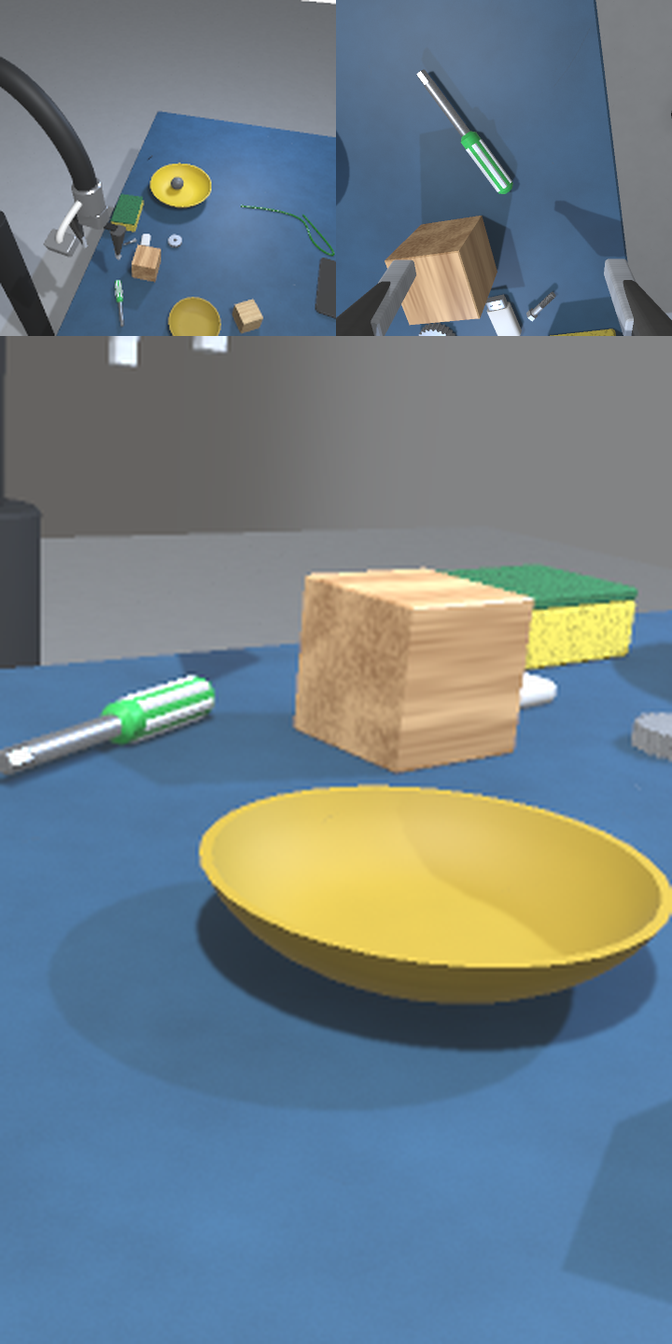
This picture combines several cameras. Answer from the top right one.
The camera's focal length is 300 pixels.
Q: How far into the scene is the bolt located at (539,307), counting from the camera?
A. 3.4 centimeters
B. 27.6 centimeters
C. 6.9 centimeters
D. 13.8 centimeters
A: B. 27.6 centimeters
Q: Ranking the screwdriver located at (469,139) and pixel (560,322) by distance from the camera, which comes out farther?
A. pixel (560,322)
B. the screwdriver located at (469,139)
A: A. pixel (560,322)
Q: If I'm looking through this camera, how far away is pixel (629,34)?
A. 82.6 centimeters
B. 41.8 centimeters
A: A. 82.6 centimeters
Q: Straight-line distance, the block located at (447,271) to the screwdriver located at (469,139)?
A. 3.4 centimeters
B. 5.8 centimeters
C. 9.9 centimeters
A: C. 9.9 centimeters
